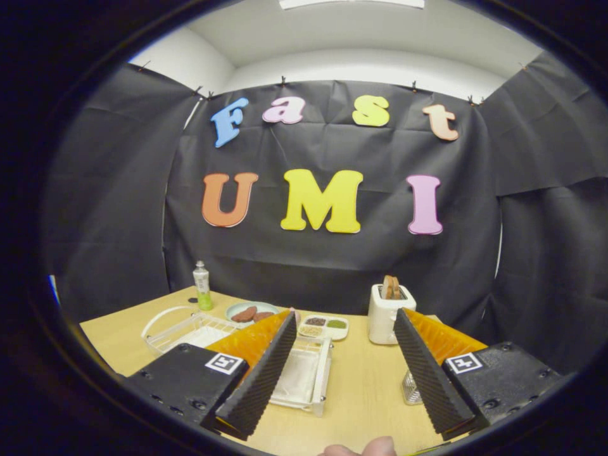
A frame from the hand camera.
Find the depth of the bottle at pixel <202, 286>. 67.1 cm
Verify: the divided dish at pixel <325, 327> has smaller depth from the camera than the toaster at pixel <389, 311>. no
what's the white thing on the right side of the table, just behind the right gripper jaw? a toaster with bread in it
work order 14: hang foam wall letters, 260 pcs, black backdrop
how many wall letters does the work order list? 260 pcs
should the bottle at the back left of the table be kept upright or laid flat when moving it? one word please upright
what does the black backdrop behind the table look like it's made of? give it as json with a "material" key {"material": "fabric"}
